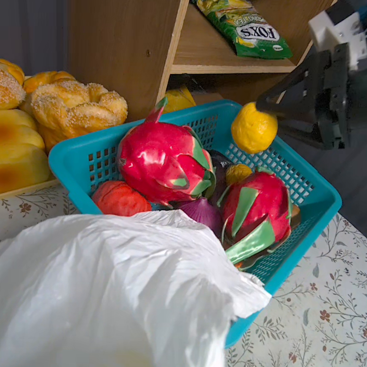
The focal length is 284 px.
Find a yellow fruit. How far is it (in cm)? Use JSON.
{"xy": [253, 126], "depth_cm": 34.3}
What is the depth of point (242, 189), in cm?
36.2
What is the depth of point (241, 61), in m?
0.45
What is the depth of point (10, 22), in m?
0.42
